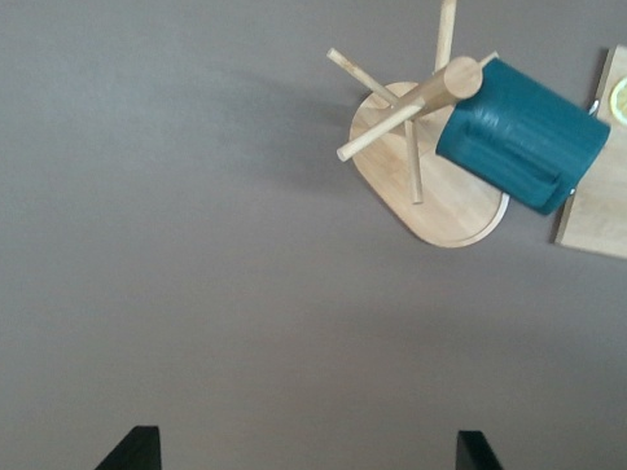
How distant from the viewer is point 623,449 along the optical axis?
658 mm

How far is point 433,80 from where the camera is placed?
0.336m

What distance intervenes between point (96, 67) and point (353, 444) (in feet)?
1.811

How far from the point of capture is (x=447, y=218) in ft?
1.977

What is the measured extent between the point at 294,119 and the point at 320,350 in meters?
0.283

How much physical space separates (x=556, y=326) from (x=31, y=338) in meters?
0.661

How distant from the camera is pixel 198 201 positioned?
23.76 inches

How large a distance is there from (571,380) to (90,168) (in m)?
0.663

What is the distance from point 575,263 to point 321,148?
1.162 feet

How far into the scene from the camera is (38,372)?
0.625 m

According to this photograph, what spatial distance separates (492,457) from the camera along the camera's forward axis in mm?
125

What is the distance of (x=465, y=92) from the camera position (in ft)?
1.018

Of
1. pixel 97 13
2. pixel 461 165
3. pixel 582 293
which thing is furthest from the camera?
pixel 582 293

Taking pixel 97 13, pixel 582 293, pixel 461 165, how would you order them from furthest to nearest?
pixel 582 293 > pixel 97 13 > pixel 461 165

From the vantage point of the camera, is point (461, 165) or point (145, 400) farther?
point (145, 400)

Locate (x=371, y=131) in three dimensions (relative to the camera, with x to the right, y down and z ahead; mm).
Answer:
(40, -72, 353)

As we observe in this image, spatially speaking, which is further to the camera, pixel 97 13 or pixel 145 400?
pixel 145 400

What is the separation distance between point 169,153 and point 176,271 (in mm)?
139

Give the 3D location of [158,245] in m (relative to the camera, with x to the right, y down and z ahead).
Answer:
(-0.184, 0.013, 0.609)

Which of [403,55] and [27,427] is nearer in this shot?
[403,55]

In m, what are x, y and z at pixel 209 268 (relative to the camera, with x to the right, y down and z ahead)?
(-0.125, 0.041, 0.614)

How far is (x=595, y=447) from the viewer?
0.656 meters

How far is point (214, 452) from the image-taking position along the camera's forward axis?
0.643 meters
